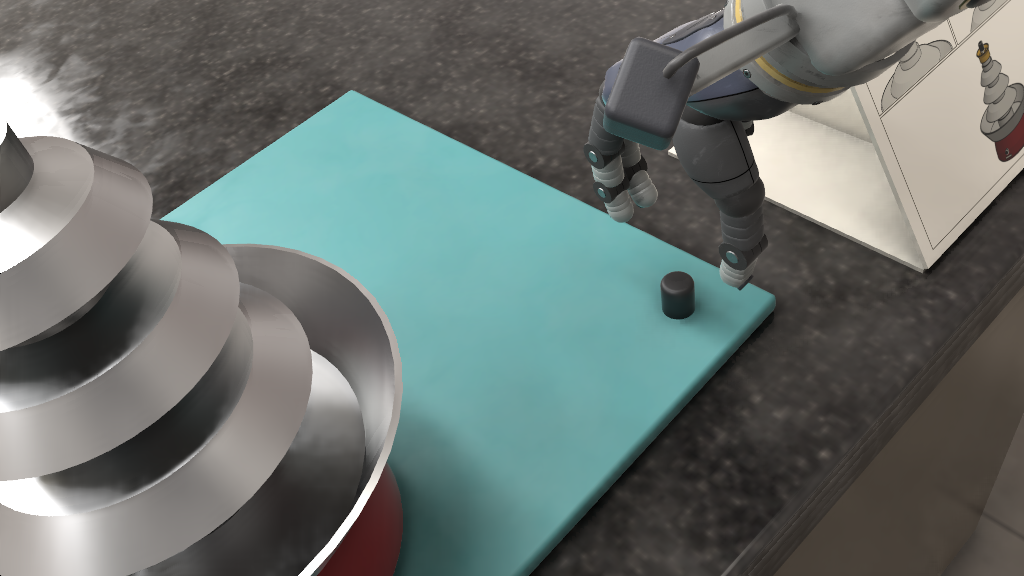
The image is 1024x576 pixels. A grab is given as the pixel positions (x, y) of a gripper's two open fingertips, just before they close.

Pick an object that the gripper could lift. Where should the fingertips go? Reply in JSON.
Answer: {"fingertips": [[643, 304], [713, 301]]}

